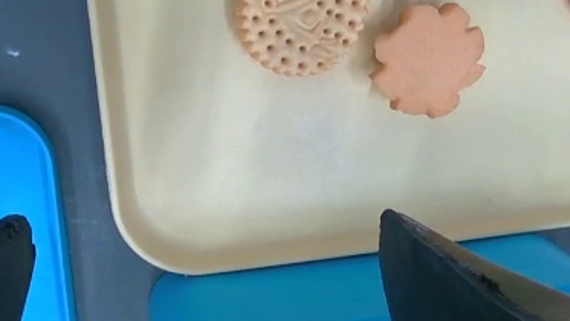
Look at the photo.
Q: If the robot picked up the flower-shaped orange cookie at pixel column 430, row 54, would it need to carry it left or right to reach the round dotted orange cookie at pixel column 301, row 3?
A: Left.
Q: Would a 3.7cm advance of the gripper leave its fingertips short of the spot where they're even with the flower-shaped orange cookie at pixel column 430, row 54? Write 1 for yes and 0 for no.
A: 1
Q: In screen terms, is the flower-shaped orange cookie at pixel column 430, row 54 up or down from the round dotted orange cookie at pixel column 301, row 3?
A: Down.
